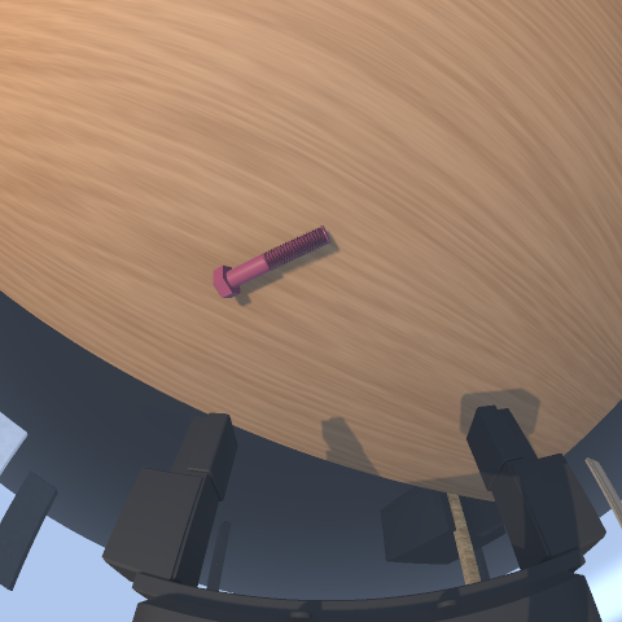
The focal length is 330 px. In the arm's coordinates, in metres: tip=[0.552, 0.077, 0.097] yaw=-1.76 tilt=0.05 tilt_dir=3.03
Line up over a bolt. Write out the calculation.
Bolt: pixel (266, 262)
Spot straight below the gripper: (343, 309)
Error right in the picture ≈ -0.046 m
Error up in the picture ≈ 0.040 m
Picture right, in the arm's axes = (cos(yaw), sin(yaw)) = (cos(-1.76), sin(-1.76)) = (-0.188, -0.982)
Picture up, in the arm's axes = (-sin(yaw), cos(yaw)) = (0.982, -0.188)
Move = error right × picture right + error up × picture up = -0.046 × (-0.188, -0.982) + 0.040 × (0.982, -0.188) = (0.048, 0.038) m
Target = tip + move = (0.552, 0.077) + (0.048, 0.038) = (0.600, 0.115) m
Length of the move = √(0.048² + 0.038²) = 0.061 m
Already lined up (within 0.02 m)? 0.061 ≥ 0.02, so no
